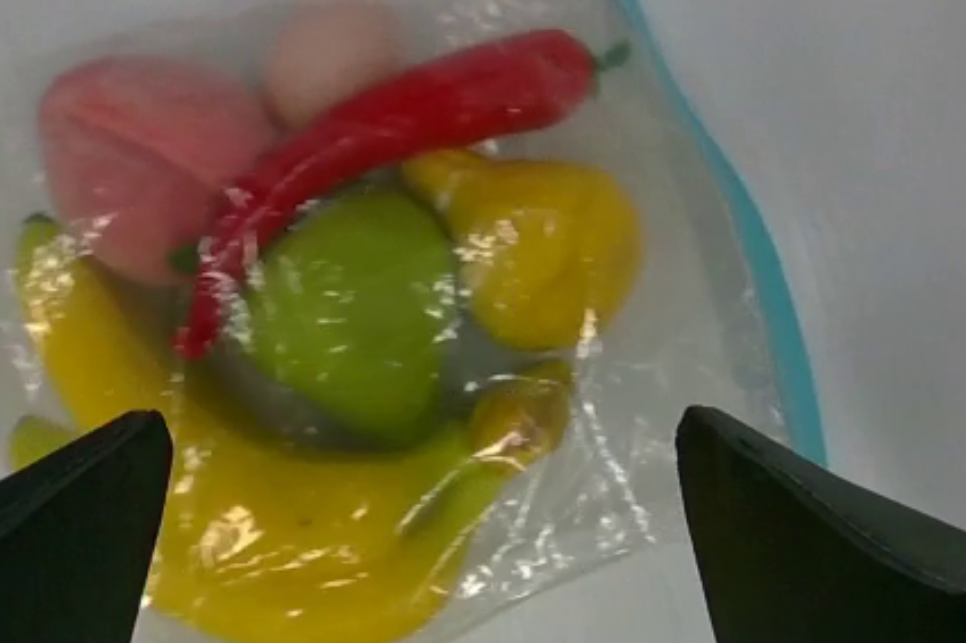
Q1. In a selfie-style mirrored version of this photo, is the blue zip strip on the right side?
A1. no

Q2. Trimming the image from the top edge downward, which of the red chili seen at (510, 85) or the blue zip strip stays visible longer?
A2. the blue zip strip

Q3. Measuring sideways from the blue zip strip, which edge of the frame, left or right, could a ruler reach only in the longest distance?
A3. left

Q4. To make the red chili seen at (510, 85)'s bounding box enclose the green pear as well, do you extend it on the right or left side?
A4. left

